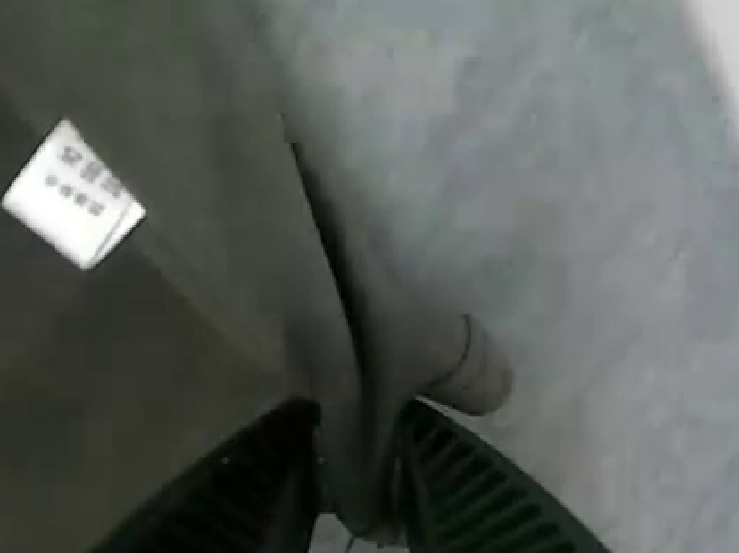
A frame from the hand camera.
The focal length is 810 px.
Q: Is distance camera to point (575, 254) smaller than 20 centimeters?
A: No.
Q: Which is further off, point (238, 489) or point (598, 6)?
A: point (598, 6)
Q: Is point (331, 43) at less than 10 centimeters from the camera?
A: No.
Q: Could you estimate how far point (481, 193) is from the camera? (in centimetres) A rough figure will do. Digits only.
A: 23
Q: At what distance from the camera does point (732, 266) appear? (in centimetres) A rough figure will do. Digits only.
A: 29
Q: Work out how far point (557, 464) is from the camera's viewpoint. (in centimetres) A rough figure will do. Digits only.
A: 26
